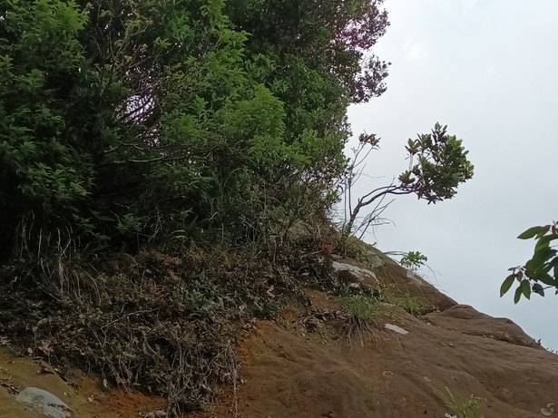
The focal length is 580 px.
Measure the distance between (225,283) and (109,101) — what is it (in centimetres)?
185

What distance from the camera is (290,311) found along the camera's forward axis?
5401mm

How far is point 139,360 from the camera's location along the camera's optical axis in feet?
13.5

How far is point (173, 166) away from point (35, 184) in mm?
1347

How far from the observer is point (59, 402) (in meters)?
3.49

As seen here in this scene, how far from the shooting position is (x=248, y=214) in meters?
6.06

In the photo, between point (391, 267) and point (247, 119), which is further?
point (391, 267)

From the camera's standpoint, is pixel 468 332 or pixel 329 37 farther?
pixel 329 37

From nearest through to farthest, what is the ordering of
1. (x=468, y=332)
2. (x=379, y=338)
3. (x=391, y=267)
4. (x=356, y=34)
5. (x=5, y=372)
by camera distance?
(x=5, y=372) < (x=379, y=338) < (x=468, y=332) < (x=391, y=267) < (x=356, y=34)

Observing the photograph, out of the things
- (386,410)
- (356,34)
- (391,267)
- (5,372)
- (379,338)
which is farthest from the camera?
(356,34)

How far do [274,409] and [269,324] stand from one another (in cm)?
102

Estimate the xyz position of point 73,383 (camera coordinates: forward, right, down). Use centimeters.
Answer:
(377, -133, 114)

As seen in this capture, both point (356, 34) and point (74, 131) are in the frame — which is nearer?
point (74, 131)

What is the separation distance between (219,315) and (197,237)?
103cm

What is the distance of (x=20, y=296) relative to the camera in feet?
13.8

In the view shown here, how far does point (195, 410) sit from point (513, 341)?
12.8ft

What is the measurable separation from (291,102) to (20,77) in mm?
3862

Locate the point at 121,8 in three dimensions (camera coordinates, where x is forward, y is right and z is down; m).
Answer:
(4.93, -1.34, -1.70)

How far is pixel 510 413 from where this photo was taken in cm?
461

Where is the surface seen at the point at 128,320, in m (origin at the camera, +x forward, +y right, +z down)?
(4.35, -1.13, 0.84)

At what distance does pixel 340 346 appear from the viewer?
16.4 feet

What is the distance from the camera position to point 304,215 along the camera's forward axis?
671 cm

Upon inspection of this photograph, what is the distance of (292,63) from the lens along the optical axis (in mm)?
7201
